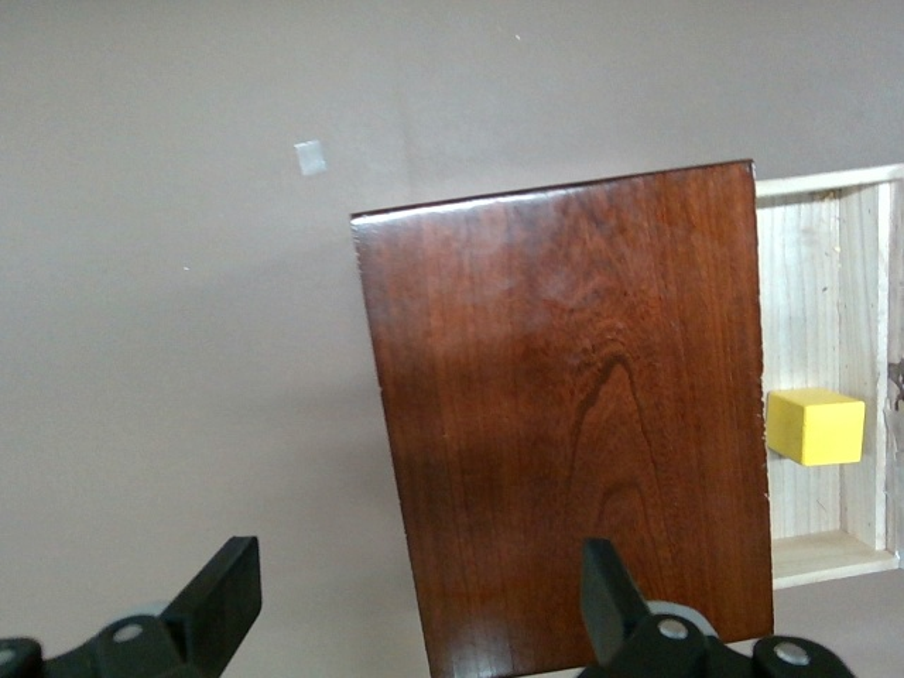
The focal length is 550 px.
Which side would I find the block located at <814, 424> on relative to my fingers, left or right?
right

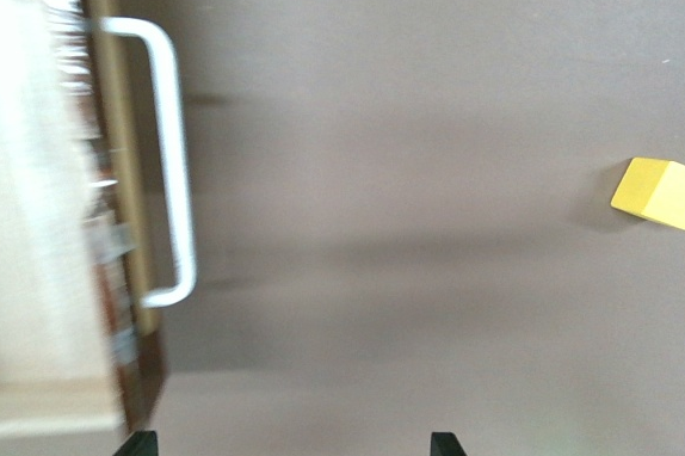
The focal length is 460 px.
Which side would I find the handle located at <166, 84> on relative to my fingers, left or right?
left

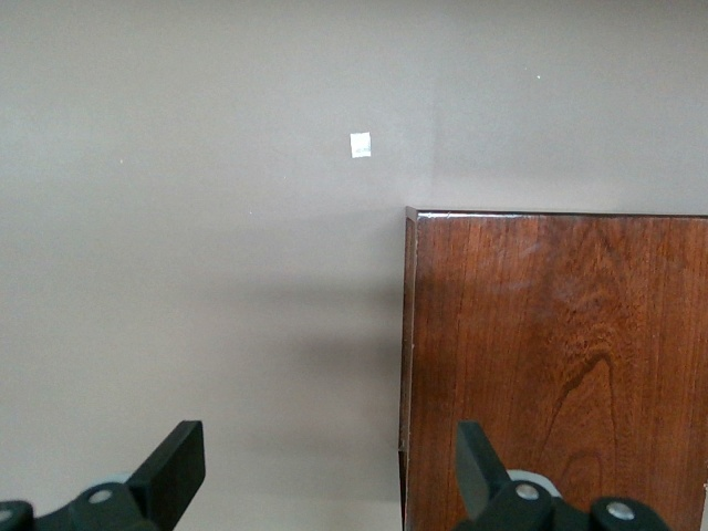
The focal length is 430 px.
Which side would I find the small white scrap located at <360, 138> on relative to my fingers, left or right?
right

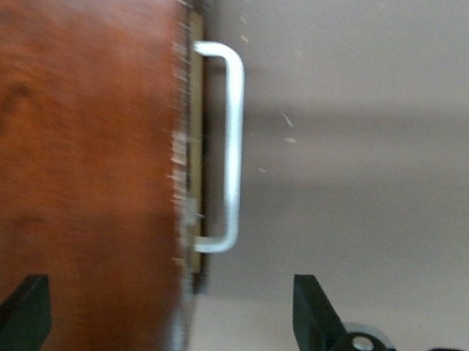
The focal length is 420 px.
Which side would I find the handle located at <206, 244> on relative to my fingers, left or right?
right

